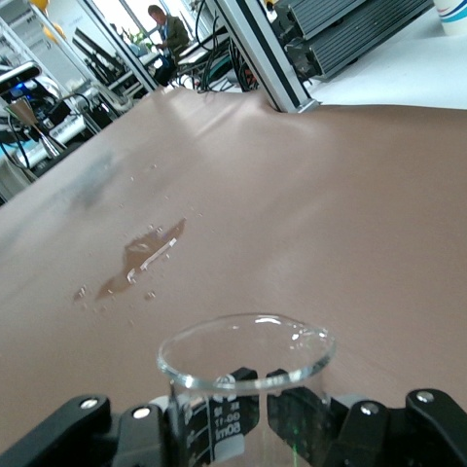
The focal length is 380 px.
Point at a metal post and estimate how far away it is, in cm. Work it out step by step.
Pixel: (245, 19)
Edge pixels: (247, 62), (278, 43)
Size in pixels = √((278 − 247)² + (62 − 43)²) = 36 px
Actual size ≈ 4.6 cm
Distance from the camera = focal length × actual size ÷ size in pixels = 380 × 4.6 ÷ 36 = 48.6 cm
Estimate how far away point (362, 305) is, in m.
0.239
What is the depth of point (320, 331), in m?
0.212
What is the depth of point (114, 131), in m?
1.273
